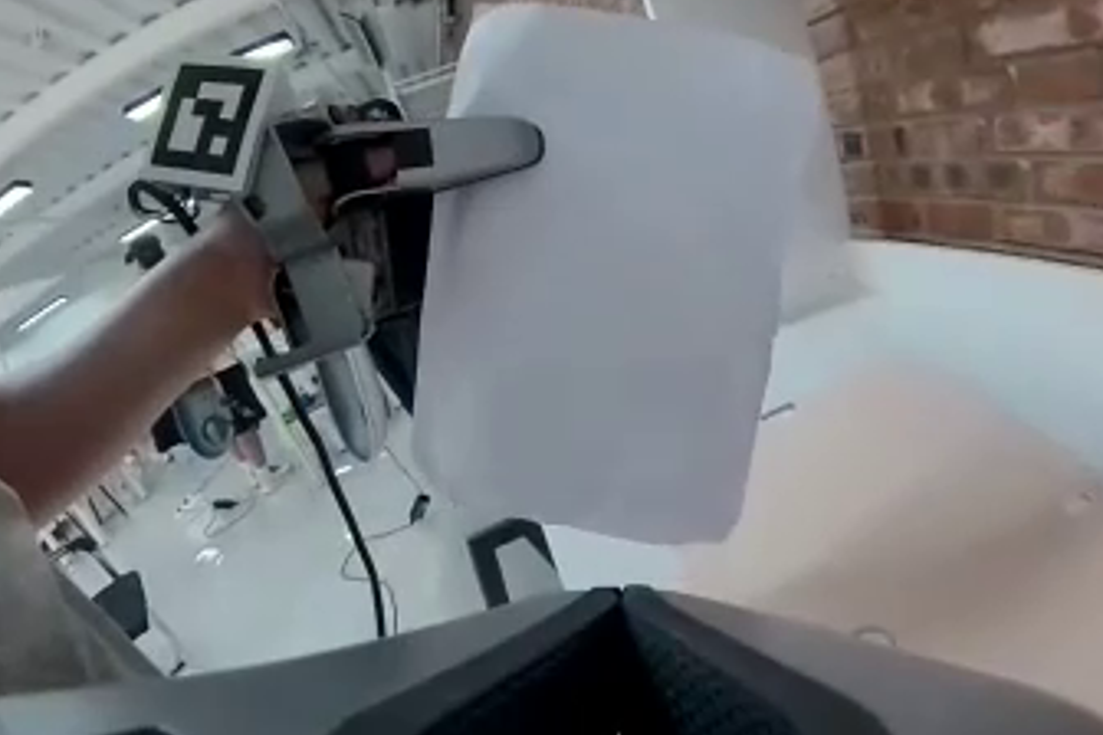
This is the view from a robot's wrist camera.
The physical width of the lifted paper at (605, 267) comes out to 19.0 centimetres.
